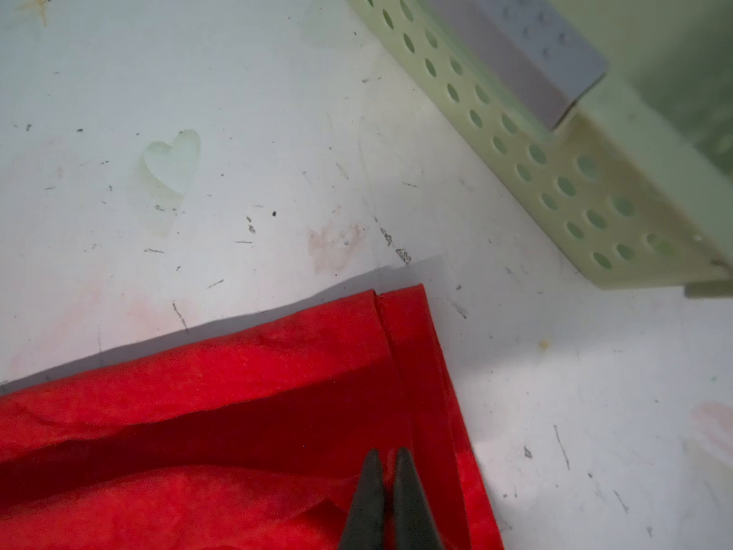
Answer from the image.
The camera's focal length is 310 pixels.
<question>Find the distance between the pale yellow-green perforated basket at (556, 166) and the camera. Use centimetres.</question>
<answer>10.3 centimetres</answer>
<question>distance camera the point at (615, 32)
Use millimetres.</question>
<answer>147 millimetres</answer>
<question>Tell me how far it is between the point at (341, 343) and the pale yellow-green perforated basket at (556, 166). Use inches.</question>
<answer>4.3 inches</answer>
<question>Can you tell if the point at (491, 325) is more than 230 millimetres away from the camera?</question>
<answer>no</answer>
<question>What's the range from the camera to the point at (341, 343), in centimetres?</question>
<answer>14.7 centimetres</answer>
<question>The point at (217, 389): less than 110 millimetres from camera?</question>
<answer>no</answer>
